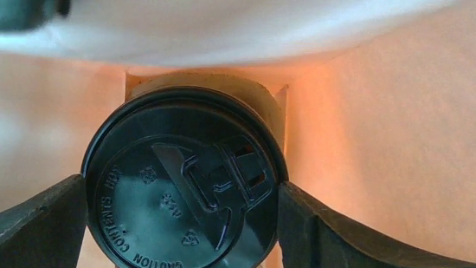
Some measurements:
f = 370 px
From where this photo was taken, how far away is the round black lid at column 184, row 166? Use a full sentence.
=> Seen from the camera, the round black lid at column 184, row 166 lies at a depth of 14.3 centimetres.
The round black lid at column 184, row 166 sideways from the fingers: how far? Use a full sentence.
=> In the left-right direction, the round black lid at column 184, row 166 is displaced from the claw by 0.2 centimetres to the right.
